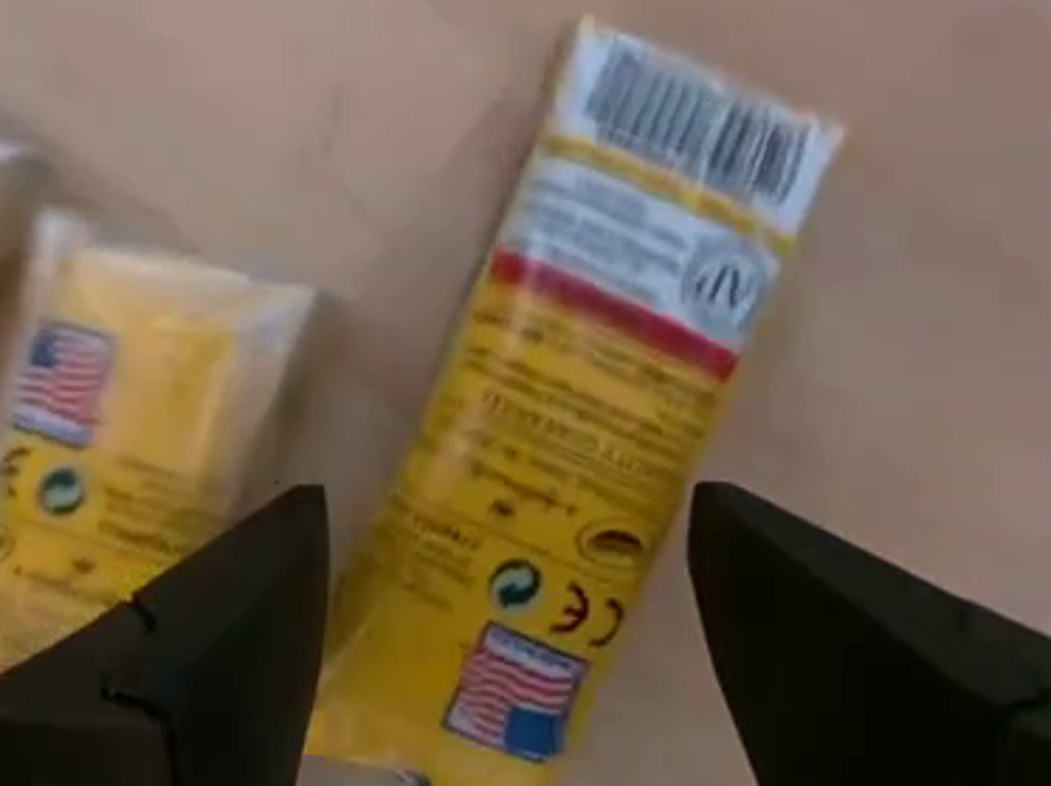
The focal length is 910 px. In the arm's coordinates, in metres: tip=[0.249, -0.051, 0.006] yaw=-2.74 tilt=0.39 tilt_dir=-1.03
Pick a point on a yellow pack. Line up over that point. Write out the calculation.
Yellow pack: at (491, 581)
Where the gripper would land: (505, 518)
Error right in the image: about -0.002 m
Error up in the image: about -0.006 m
Image right, in the arm's axes = (cos(yaw), sin(yaw)) = (cos(-2.74), sin(-2.74)) = (-0.920, -0.391)
Image up, in the arm's axes = (-sin(yaw), cos(yaw)) = (0.391, -0.920)
Move = error right * image right + error up * image up = -0.002 * (-0.920, -0.391) + (-0.006) * (0.391, -0.920) = (-0.001, 0.006) m
New position = tip + move = (0.249, -0.051) + (-0.001, 0.006) = (0.248, -0.045) m
Length of the move = sqrt((-0.001)^2 + 0.006^2) = 0.006 m
Already lined up (within 0.02 m)? 0.006 < 0.02, so yes
